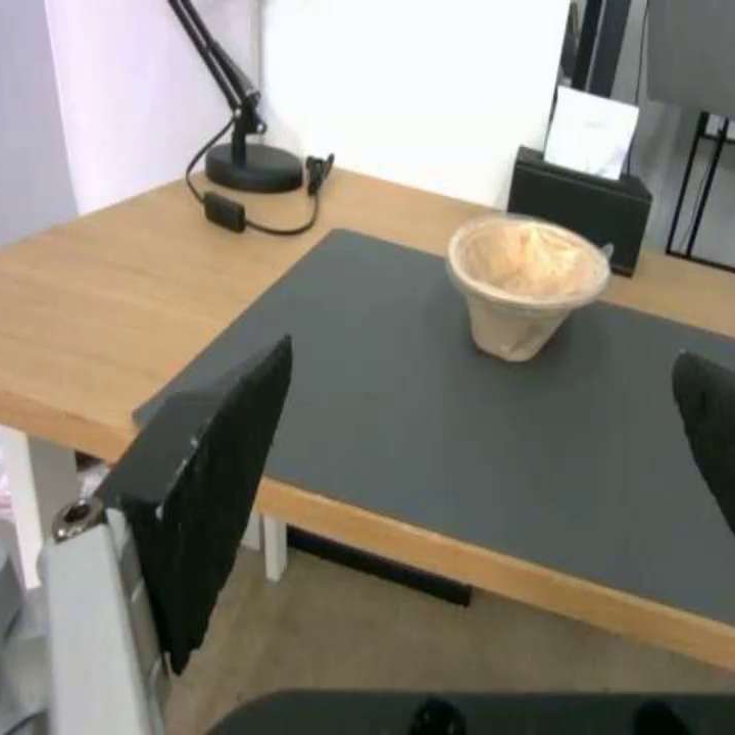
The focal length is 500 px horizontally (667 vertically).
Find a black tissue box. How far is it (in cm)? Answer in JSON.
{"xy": [597, 207], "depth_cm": 70.5}
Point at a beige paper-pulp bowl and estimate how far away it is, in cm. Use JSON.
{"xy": [526, 272], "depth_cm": 56.0}
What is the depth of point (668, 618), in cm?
29.3
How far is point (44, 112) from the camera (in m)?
0.913
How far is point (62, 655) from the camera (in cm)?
6.0
